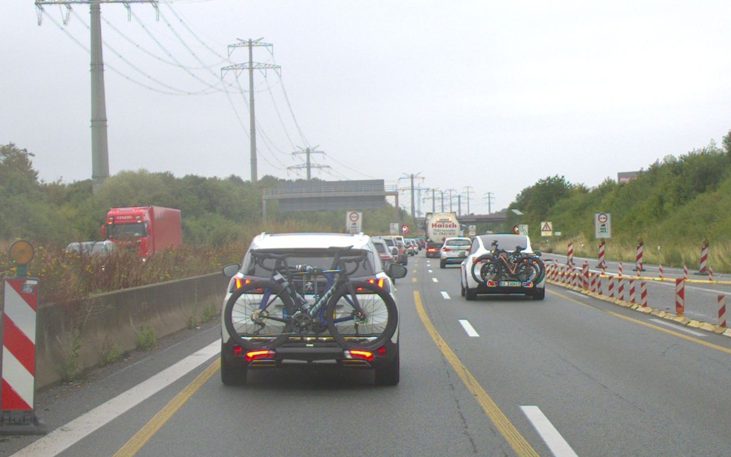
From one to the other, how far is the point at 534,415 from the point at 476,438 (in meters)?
1.95

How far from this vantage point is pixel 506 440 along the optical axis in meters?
14.1

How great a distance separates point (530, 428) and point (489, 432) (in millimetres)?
576

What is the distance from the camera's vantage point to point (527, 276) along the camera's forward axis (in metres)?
44.1

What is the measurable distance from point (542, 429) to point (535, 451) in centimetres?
160

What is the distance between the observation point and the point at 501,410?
16477mm

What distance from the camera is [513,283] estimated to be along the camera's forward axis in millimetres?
43090

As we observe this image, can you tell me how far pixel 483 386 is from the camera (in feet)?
62.7

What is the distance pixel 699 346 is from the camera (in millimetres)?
25948

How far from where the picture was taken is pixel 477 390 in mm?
18665

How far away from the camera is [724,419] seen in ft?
51.2

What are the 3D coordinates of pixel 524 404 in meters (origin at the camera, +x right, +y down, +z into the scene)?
(1.46, 1.60, 17.08)

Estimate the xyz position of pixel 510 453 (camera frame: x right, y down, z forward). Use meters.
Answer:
(1.04, 1.60, 13.37)

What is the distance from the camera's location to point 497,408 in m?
16.8

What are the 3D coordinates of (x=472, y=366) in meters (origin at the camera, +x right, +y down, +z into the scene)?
(1.26, 1.61, 21.96)
